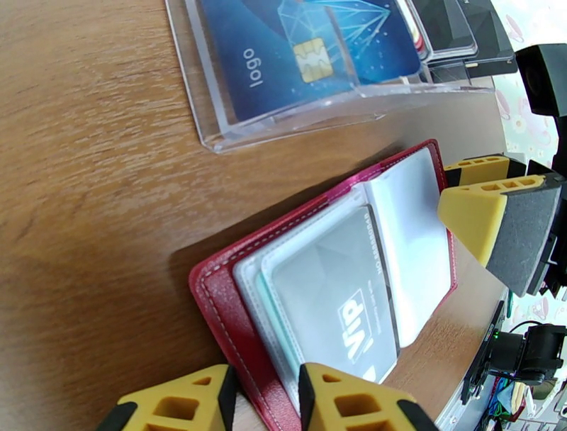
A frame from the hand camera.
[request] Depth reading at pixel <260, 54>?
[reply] 70 millimeters
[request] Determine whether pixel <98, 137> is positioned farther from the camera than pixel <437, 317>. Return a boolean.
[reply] False
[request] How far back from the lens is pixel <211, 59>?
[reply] 77 millimeters
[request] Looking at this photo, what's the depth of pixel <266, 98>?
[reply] 72 millimeters
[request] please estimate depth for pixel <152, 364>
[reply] 76 millimeters
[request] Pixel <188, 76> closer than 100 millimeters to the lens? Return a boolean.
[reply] True
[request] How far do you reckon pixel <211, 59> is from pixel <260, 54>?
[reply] 17 millimeters
